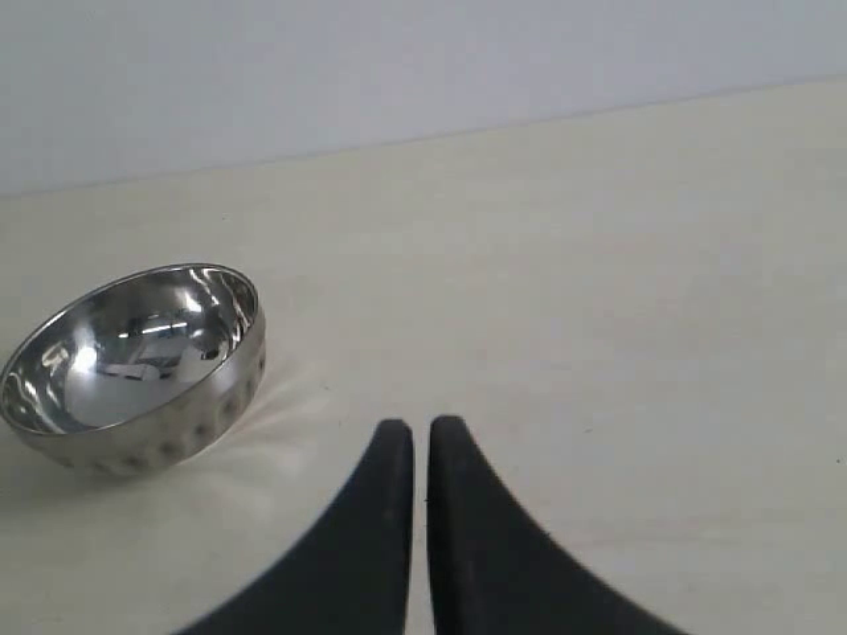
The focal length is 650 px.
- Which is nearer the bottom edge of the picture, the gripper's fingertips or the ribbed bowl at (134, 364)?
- the gripper's fingertips
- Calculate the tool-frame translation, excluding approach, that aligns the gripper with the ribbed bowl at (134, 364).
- 18.1 cm left; 12.0 cm down
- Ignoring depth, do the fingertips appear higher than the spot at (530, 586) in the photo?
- yes
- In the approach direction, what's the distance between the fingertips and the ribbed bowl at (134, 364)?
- 28.0 cm
